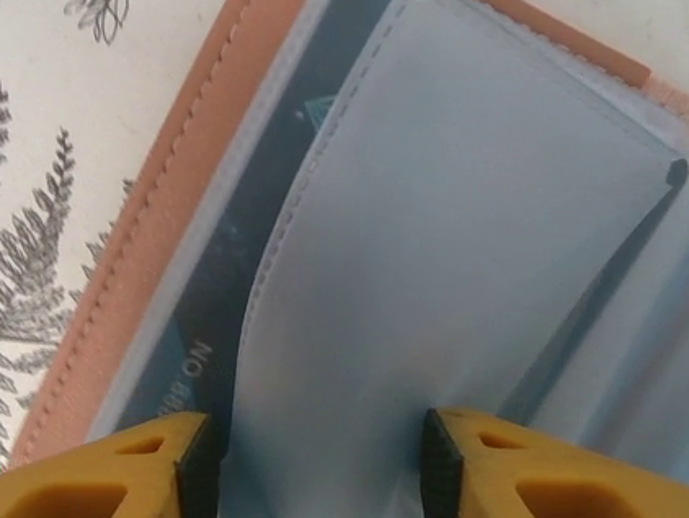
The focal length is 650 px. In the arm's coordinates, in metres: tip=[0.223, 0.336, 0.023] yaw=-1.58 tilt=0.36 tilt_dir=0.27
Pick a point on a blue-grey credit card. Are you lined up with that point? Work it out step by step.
Blue-grey credit card: pixel (190, 370)
Going straight down, the gripper lands at: (322, 436)
Error right in the picture ≈ -0.022 m
Error up in the picture ≈ 0.008 m
Picture right, in the arm's axes = (cos(yaw), sin(yaw)) = (cos(-1.58), sin(-1.58)) = (-0.009, -1.000)
Picture up, in the arm's axes = (-sin(yaw), cos(yaw)) = (1.000, -0.009)
Move = error right × picture right + error up × picture up = -0.022 × (-0.009, -1.000) + 0.008 × (1.000, -0.009) = (0.008, 0.022) m
New position = tip + move = (0.223, 0.336) + (0.008, 0.022) = (0.231, 0.358) m
Length of the move = √(0.008² + 0.022²) = 0.023 m
Lined up (within 0.02 m)? 0.023 ≥ 0.02, so no
